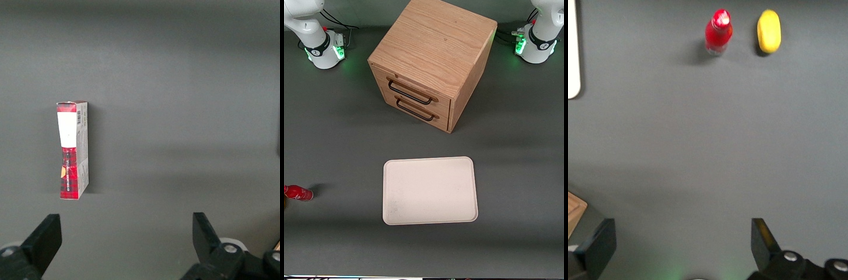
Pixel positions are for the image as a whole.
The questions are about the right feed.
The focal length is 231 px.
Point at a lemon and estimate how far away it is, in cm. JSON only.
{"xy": [768, 30], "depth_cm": 49.1}
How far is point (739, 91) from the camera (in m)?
0.559
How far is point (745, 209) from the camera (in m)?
0.619
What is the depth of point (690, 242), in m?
0.642
